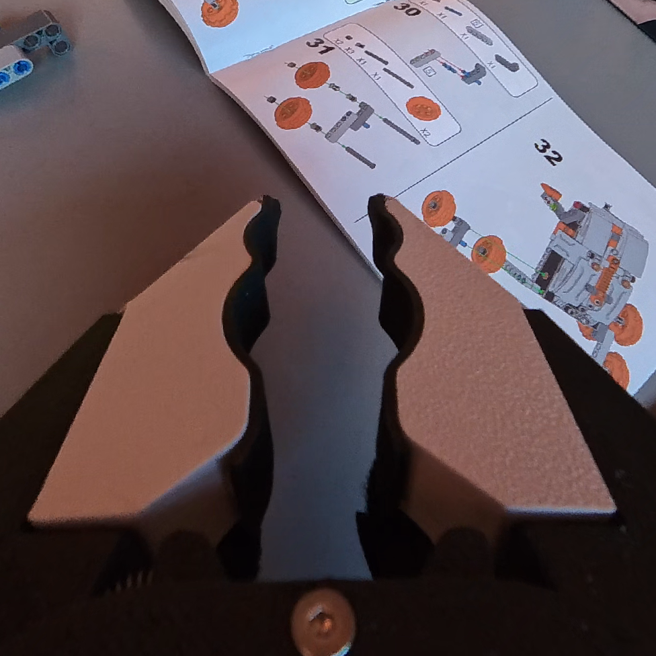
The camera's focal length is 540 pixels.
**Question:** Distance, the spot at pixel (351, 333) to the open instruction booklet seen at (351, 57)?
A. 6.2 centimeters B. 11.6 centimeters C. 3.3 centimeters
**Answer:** B

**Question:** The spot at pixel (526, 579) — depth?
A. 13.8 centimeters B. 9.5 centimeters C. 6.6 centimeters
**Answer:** C

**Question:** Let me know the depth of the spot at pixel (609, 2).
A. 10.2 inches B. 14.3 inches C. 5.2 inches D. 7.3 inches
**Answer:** A

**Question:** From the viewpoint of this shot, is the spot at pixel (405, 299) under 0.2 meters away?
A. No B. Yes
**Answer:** B

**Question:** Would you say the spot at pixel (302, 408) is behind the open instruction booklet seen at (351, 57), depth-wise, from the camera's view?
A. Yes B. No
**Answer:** B

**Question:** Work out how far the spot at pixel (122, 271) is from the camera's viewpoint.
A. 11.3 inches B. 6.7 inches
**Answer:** B

